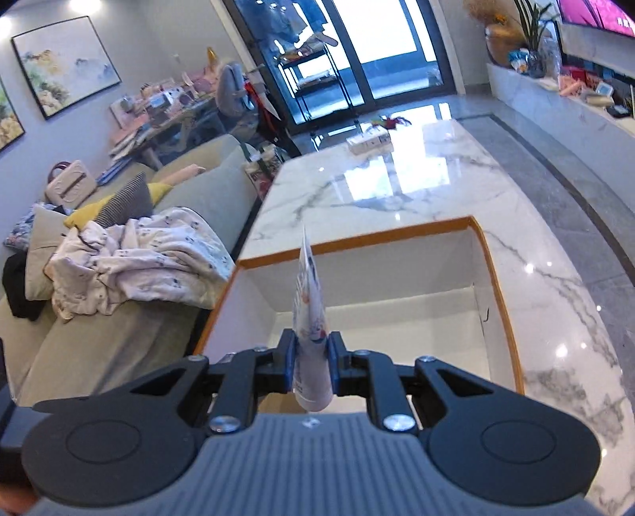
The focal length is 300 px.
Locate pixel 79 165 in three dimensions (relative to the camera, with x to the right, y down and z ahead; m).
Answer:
(-1.324, -0.586, 1.211)

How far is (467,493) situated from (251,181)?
1542 millimetres

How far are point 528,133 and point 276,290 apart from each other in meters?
1.748

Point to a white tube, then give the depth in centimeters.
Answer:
(312, 318), 11.7 centimeters

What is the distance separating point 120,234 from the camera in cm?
84.1

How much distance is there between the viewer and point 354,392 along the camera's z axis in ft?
0.295

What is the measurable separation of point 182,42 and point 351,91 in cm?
167.1

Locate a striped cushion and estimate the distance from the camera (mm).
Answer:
(123, 205), 879 mm

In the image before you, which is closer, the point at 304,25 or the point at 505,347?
the point at 505,347

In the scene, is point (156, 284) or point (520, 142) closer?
point (156, 284)

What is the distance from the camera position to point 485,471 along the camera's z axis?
38 millimetres

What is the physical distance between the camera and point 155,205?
1223 mm

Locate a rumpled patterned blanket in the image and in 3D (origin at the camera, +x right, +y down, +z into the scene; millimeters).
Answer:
(135, 262), at (-494, -20, 719)

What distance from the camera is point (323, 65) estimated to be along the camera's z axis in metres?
2.122

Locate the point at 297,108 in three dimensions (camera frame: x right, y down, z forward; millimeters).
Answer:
(-155, -1463, 2433)

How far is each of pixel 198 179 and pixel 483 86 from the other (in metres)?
2.365

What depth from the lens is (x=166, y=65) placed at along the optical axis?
202.0 cm

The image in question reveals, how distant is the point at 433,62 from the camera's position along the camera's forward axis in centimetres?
204.3

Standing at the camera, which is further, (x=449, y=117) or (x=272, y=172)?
(x=449, y=117)

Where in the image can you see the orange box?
[492, 280]

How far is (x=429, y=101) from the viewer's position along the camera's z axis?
2.119m
